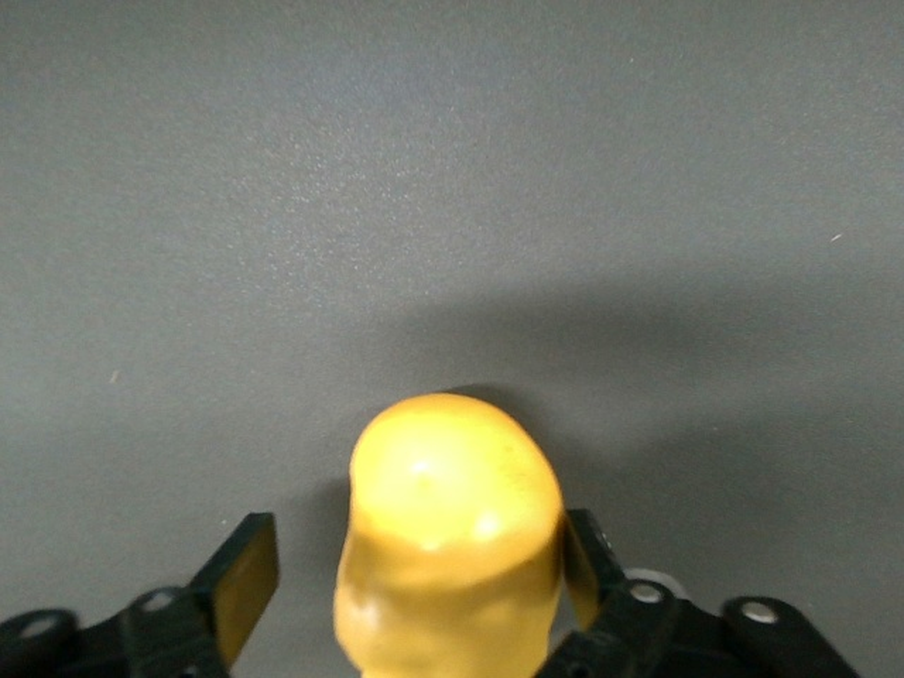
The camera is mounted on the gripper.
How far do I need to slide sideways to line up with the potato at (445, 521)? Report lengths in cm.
0.8 cm right
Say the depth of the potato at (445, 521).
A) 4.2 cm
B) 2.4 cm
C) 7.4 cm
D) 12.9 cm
D) 12.9 cm
